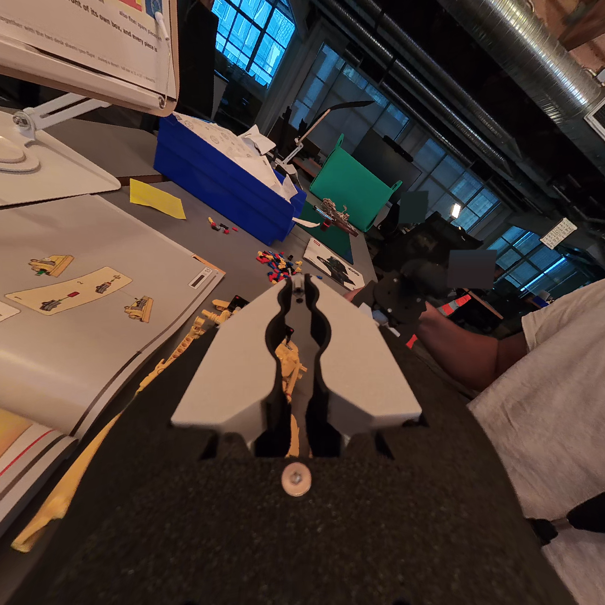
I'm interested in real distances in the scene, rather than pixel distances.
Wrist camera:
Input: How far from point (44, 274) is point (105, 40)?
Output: approximately 23.4 cm
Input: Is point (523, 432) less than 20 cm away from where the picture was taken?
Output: no
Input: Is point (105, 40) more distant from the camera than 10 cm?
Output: yes
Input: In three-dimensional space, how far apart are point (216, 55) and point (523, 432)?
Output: approximately 713.2 cm
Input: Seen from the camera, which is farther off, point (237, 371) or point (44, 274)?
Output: point (44, 274)
